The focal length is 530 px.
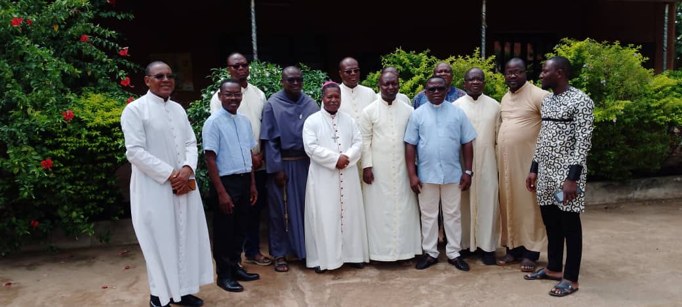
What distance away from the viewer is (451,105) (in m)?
4.67

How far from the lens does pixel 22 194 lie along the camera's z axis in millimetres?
4832

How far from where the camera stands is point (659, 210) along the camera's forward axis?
6.80 meters

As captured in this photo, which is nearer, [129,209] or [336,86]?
[336,86]

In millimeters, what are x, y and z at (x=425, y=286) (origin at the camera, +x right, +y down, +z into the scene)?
(688, 1081, 4320)

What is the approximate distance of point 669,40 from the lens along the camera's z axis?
37.2 feet

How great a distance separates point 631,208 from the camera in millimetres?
6887

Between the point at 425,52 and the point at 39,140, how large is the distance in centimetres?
464

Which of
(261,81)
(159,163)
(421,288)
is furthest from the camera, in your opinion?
(261,81)

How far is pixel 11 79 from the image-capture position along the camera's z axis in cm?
521

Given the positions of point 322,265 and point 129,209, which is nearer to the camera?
point 322,265

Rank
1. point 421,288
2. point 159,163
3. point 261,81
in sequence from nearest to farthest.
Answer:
point 159,163
point 421,288
point 261,81

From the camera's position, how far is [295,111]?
187 inches

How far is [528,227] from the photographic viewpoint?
4668 mm

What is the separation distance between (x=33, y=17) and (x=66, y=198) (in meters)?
1.96

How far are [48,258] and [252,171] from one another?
2.43 metres

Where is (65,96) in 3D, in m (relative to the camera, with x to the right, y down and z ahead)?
(-2.81, -0.59, 5.44)

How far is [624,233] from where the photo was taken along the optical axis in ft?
18.9

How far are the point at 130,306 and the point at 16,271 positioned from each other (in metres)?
1.62

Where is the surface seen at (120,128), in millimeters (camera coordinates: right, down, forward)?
(-2169, -248, 5242)

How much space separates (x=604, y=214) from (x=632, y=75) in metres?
1.83

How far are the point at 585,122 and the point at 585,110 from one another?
3.4 inches
